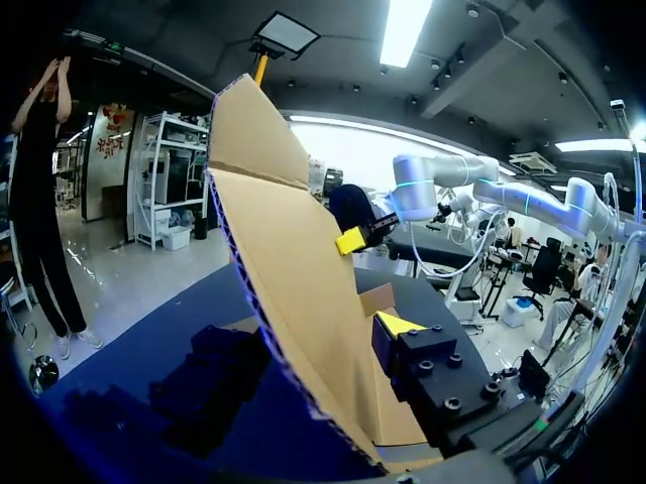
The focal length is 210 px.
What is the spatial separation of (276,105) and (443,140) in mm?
3926

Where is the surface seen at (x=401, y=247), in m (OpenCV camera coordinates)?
(0.489, 0.072, 1.302)

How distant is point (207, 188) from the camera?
315.8cm

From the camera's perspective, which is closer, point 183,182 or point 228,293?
point 228,293

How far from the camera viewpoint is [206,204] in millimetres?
3205

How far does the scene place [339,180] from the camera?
14.246 ft

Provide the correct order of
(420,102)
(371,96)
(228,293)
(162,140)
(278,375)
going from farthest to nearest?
(371,96) > (420,102) > (162,140) > (228,293) > (278,375)

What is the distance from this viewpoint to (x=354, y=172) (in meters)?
4.480

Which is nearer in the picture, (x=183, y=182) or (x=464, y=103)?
(x=183, y=182)

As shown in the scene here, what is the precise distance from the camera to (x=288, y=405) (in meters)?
0.210

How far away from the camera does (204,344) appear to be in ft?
0.233

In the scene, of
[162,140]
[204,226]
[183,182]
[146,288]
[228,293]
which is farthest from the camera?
[204,226]

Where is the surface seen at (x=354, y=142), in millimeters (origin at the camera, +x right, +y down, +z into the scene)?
(670, -2084, 4391)

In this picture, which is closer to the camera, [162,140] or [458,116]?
[162,140]

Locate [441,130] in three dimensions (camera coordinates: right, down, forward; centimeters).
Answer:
(259.8, -235.4, 380.1)

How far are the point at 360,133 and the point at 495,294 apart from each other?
13.481 ft

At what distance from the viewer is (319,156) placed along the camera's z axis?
454.4 centimetres

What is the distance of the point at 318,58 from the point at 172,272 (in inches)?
157.32

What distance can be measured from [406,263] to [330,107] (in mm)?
4059

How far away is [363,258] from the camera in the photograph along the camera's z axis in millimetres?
2364

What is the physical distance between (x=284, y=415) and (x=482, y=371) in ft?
1.217

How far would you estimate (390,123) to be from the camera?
397.4 cm

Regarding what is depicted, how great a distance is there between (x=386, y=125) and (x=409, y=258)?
3.868 meters
